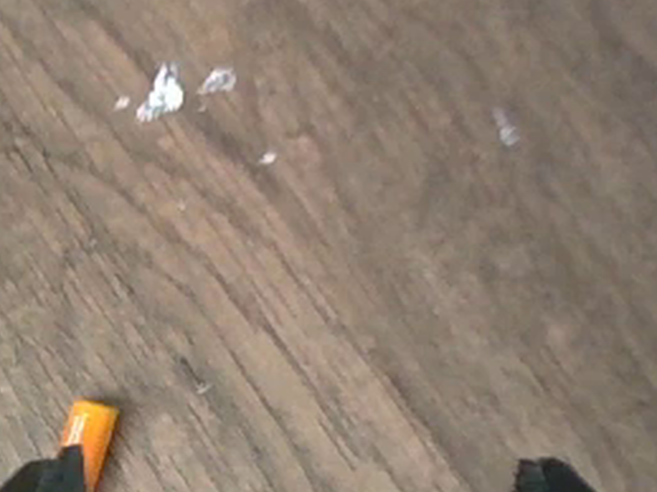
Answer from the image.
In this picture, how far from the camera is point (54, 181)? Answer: About 0.247 meters.
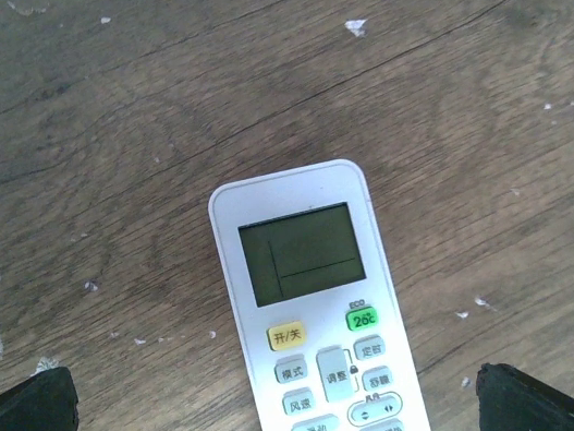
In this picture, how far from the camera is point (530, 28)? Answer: About 0.185 meters.
